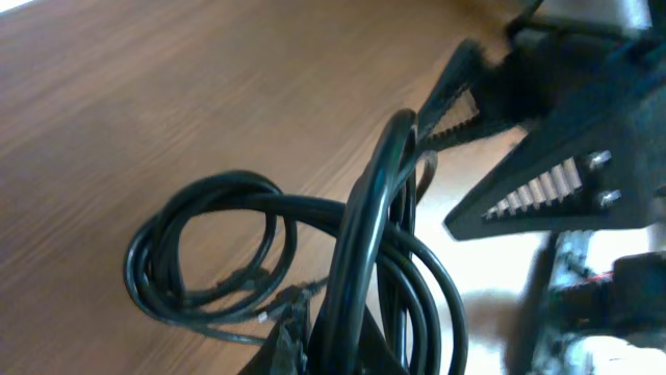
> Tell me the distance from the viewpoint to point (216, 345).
Approx. 326 millimeters
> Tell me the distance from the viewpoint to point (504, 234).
Approx. 154 millimeters
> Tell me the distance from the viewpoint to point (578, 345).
Approx. 440 millimeters
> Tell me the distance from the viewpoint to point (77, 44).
Approx. 397 millimeters
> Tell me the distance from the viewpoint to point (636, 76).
Approx. 118 millimeters
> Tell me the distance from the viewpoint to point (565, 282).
Approx. 465 millimeters
